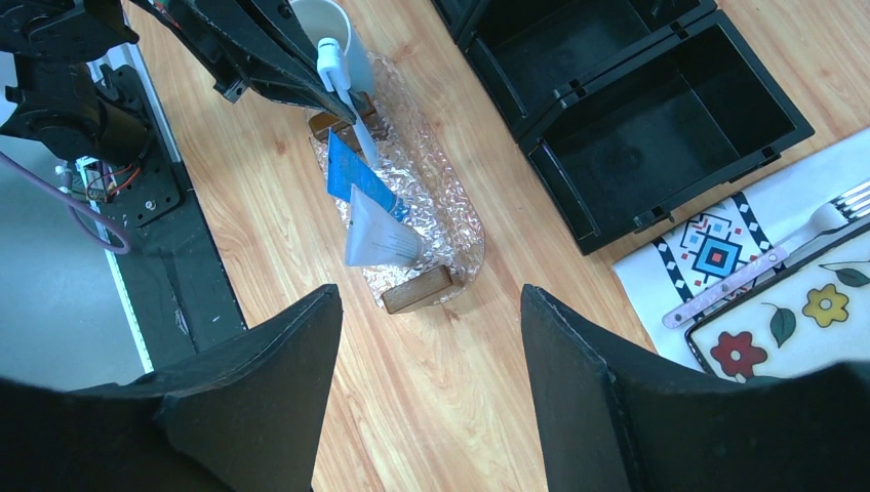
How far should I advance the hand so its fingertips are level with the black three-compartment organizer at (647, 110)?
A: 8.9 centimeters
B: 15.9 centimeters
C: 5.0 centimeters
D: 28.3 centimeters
D
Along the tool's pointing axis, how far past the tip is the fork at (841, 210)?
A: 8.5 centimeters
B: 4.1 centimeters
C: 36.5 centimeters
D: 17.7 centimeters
D
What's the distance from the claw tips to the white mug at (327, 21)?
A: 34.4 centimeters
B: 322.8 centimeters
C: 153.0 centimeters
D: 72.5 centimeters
A
